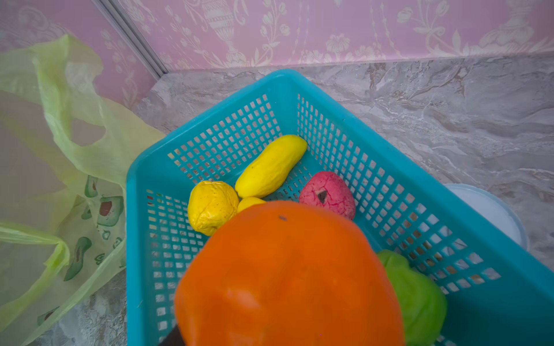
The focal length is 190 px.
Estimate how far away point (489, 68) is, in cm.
32.3
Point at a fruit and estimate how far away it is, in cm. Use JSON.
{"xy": [264, 174], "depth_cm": 26.7}
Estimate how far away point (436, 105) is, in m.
0.312
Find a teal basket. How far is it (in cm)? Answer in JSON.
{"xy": [412, 219], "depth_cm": 17.6}
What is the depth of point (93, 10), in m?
0.517
